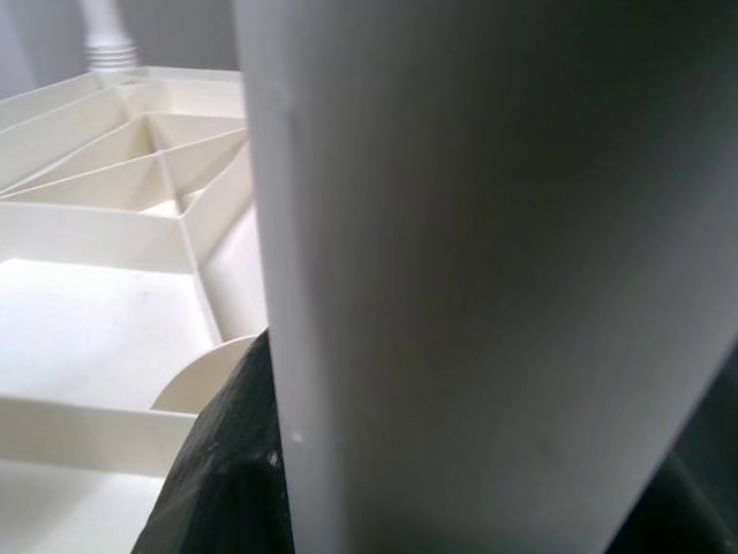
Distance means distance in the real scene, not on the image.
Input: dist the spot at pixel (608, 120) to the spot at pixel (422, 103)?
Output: 1.8 centimetres
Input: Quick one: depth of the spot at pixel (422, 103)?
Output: 4.4 centimetres
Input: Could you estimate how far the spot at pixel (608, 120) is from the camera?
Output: 4.4 centimetres
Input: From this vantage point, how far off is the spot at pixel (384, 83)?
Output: 4.4 centimetres
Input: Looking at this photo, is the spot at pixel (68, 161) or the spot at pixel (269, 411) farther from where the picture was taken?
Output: the spot at pixel (68, 161)
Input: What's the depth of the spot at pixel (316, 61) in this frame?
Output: 4.4 centimetres
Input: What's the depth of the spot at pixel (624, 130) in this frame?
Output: 4.4 centimetres
